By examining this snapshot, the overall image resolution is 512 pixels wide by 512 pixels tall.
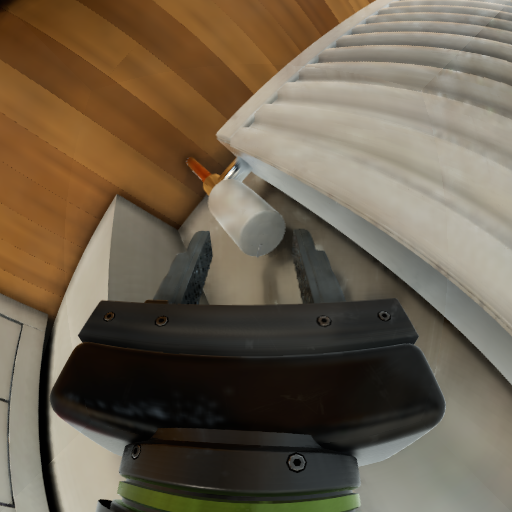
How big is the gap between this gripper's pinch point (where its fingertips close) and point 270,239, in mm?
29

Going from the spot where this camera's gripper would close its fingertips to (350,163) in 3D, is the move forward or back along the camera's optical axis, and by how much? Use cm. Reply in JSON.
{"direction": "back", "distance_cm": 5.7}

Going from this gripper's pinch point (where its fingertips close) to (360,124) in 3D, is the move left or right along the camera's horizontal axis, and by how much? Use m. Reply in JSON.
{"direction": "right", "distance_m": 0.060}

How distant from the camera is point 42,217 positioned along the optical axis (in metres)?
0.287

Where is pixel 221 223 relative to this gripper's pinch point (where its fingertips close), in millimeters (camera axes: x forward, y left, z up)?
(40, 26, 19)

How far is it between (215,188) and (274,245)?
7.9cm

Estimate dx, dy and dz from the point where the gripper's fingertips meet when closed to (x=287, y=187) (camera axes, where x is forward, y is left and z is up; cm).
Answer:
(2.7, -2.8, 4.6)

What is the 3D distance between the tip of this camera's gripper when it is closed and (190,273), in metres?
0.058

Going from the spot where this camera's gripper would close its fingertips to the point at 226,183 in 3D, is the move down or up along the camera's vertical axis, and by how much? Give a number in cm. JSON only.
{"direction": "up", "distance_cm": 5.7}

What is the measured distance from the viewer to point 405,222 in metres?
0.079

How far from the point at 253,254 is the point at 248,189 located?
5.9 centimetres

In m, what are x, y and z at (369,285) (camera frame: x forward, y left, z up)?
(0.176, -0.089, -0.023)

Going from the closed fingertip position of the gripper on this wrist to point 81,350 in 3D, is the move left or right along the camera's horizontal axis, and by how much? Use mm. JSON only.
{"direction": "left", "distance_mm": 51}

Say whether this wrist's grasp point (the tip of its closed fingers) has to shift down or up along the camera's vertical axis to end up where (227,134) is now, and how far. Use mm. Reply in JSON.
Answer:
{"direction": "up", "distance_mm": 108}

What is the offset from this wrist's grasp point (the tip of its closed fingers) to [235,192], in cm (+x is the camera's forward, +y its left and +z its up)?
(3.5, 1.4, 4.4)

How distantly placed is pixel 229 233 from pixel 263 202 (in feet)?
0.119

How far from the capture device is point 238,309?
0.076m

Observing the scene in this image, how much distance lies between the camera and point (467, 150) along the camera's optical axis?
0.068 metres

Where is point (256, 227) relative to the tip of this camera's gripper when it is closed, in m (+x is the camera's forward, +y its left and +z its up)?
(0.012, -0.003, 0.012)

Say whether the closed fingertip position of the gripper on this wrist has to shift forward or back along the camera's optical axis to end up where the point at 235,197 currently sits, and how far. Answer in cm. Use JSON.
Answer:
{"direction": "forward", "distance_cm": 2.9}
